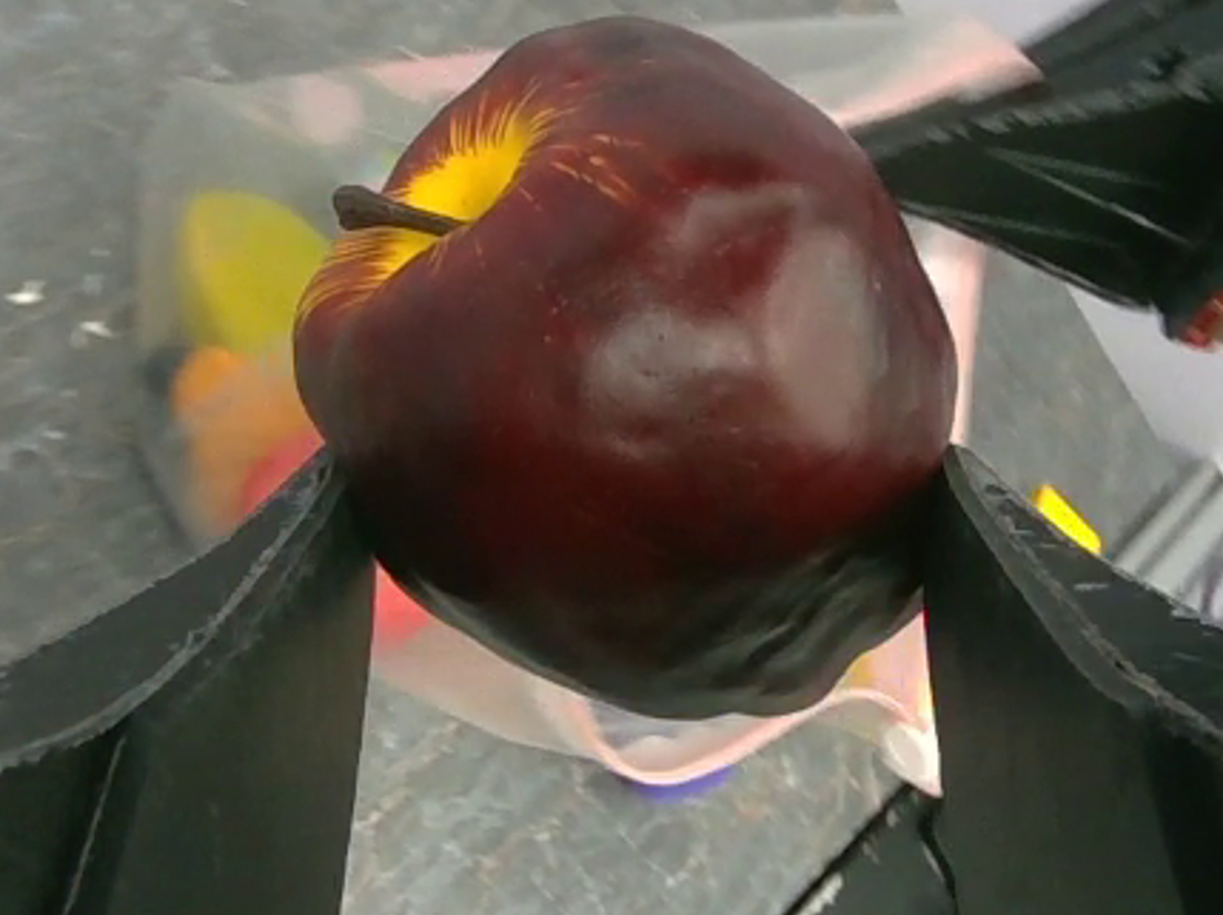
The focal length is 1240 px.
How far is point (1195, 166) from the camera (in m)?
0.26
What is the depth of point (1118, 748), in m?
0.07
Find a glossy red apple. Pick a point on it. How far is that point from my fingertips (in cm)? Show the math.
Where the fingertips would meet: pixel (659, 466), depth ≈ 14.9 cm
Glossy red apple: pixel (625, 357), depth ≈ 11.1 cm
Forward = object depth − fingertip depth = 11.1 − 14.9 = -3.8 cm
Right of the fingertips ≈ -0.3 cm
Down from the fingertips ≈ -1.4 cm
Straight-line distance = √(forward² + right² + down²) = √((-3.8)² + (-0.3)² + (-1.4)²) = 4.1 cm
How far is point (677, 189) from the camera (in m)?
0.12
